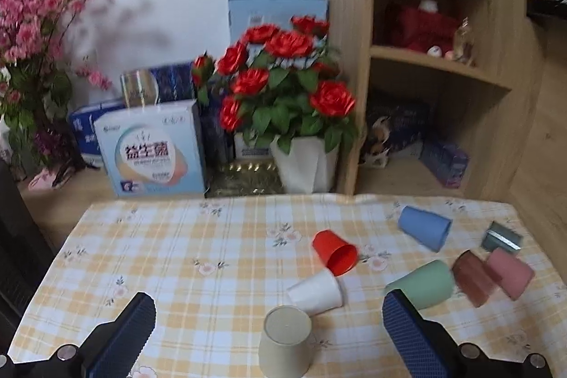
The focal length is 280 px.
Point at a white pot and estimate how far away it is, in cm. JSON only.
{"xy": [301, 164], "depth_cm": 57.6}
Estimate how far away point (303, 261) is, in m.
0.485
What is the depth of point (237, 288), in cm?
44.0
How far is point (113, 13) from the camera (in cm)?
62.7
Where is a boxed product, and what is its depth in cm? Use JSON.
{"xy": [153, 148], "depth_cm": 62.8}
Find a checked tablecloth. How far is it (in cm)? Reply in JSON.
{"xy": [196, 237], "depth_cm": 53.9}
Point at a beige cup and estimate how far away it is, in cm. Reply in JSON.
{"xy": [286, 345], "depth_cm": 26.3}
